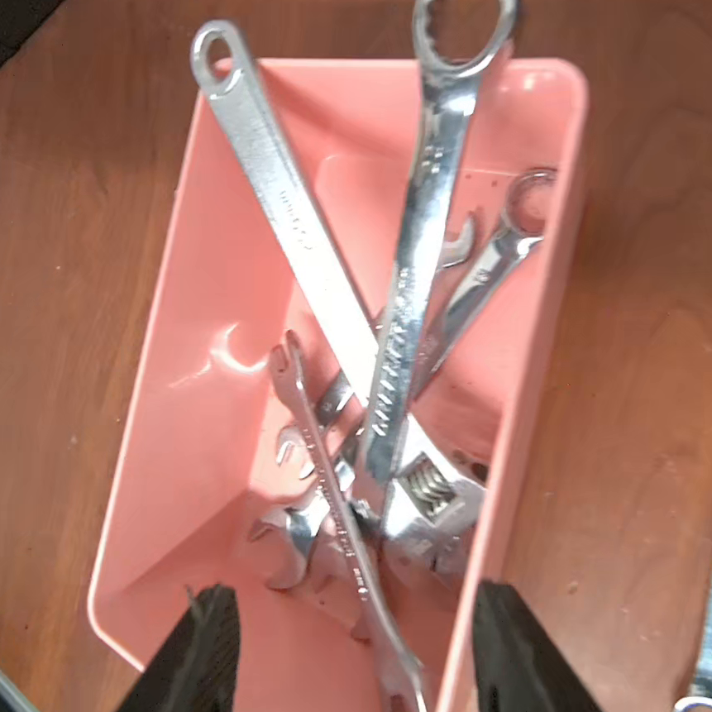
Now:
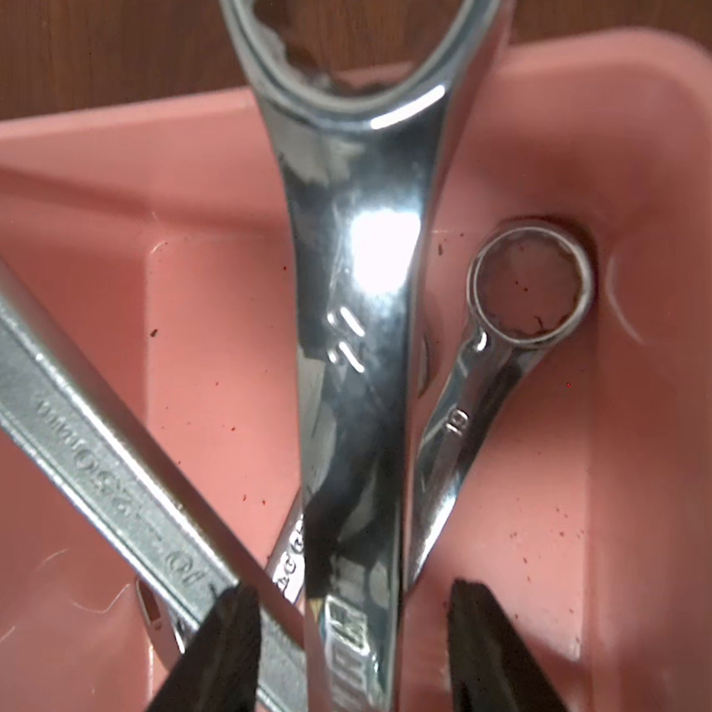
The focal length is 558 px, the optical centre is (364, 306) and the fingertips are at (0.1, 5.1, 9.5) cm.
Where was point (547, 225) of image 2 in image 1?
[548, 172]
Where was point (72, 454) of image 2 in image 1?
[290, 220]
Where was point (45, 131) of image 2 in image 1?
[305, 65]
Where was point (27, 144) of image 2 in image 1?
[298, 70]
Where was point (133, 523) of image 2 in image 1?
[310, 260]
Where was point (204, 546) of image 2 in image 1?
[339, 275]
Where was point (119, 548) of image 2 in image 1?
[297, 277]
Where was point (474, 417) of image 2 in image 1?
[490, 277]
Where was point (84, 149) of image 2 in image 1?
[322, 78]
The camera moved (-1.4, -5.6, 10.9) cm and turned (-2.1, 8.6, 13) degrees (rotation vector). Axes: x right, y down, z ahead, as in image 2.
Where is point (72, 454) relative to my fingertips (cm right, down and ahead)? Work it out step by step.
Match in image 1: (290, 220)
Lens distortion: small, but non-square pixels can throw off triangulation
Depth ≈ 10.3 cm
Right of the camera ≈ -5.4 cm
Down from the camera ≈ 2.5 cm
From the fingertips = (right, down, depth) - fingertips = (-5.4, 2.5, 10.3) - (0.1, 5.1, 9.5) = (-5.5, -2.6, 0.8) cm
Is that point where the fingertips would close? no
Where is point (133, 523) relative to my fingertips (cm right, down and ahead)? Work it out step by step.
Match in image 1: (310, 260)
Lens distortion: small
With the camera's turn undone = (310, 260) rotated by (2.1, -8.6, -13) degrees = (212, 261)
Parallax in y = 261 - 523 = -262 px
Pixels from centre = 261 - 306 = -45 px
Depth = (focal length × move down - pixels from centre × move ahead) / parallax = (558 × (-5.6) - (-45) × 10.9) / (-262) = (-3124.8 - (-490.5)) / (-262) = -2634.3 / (-262) = 10.1 cm
Right of the camera ≈ -4.1 cm
Down from the camera ≈ 3.6 cm
From the fingertips = (right, down, depth) - fingertips = (-4.1, 3.6, 10.1) - (0.1, 5.1, 9.5) = (-4.2, -1.5, 0.6) cm
Is that point where the fingertips would close? maybe
